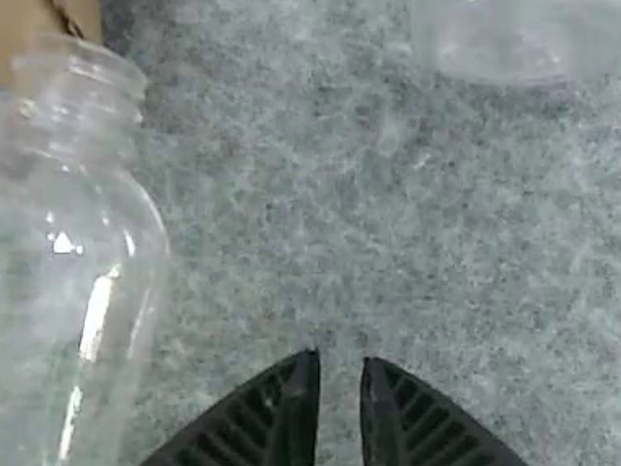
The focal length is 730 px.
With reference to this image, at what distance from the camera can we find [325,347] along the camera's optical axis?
13.9 centimetres

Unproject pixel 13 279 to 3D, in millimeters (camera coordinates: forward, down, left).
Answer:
(106, 6, 40)

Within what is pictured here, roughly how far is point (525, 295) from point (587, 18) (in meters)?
0.06

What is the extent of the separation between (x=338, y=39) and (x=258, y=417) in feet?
0.25

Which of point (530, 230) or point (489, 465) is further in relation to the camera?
point (530, 230)

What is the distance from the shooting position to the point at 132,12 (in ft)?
0.47

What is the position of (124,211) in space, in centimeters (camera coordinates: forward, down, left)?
(11.5, -0.3, 2.8)

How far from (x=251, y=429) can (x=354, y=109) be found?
0.07 meters

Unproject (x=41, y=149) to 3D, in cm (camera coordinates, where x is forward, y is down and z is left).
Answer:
(10.7, -1.1, 3.7)

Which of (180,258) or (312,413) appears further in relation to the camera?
(180,258)

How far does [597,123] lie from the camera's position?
150mm

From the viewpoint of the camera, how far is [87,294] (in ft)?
0.36

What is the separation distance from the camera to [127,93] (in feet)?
0.37

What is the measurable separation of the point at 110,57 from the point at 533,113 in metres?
0.08

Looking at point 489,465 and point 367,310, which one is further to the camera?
point 367,310

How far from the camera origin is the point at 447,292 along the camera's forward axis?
14.3 centimetres

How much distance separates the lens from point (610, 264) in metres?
0.15

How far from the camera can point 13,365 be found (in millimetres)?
110

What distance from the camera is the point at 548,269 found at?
0.14 m

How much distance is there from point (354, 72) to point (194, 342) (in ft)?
0.20

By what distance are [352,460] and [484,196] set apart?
0.06 meters
